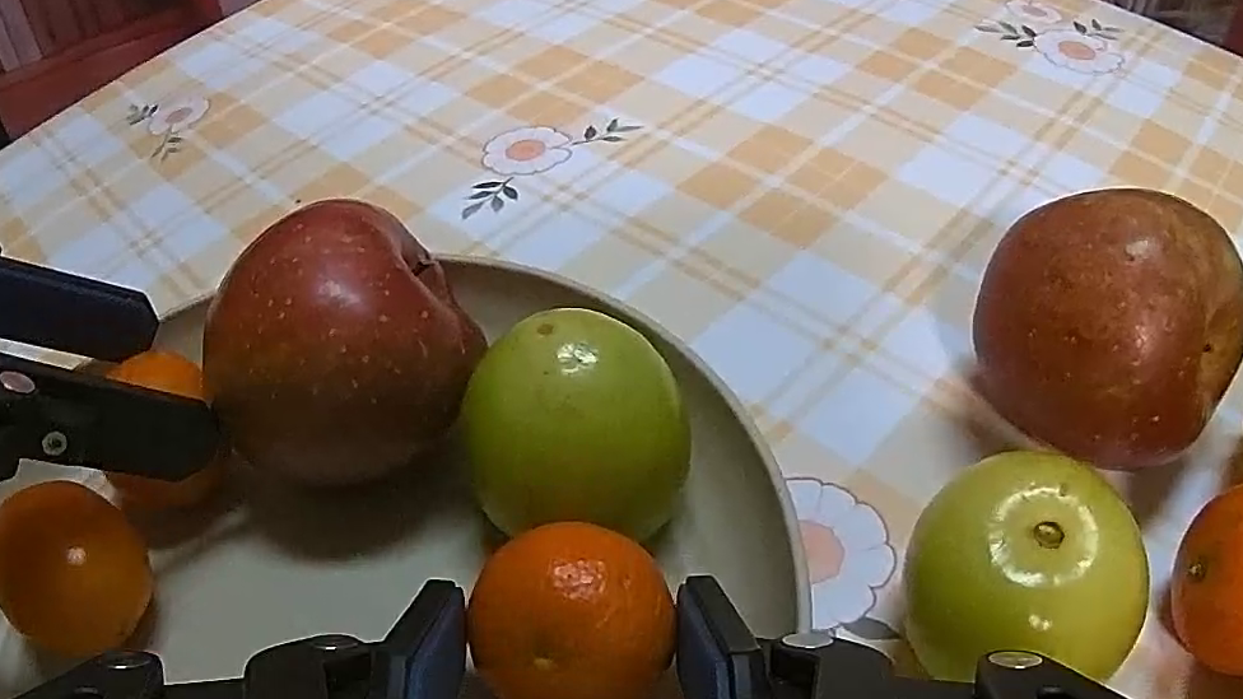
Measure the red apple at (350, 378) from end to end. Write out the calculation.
Physical size ~ 5.7 cm
Edge pixels: (260, 236), (405, 465)
Apparent size = sqrt((405 - 260)**2 + (465 - 236)**2) = 271 px
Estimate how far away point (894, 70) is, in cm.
33.3
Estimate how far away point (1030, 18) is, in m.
0.36
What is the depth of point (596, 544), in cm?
15.2
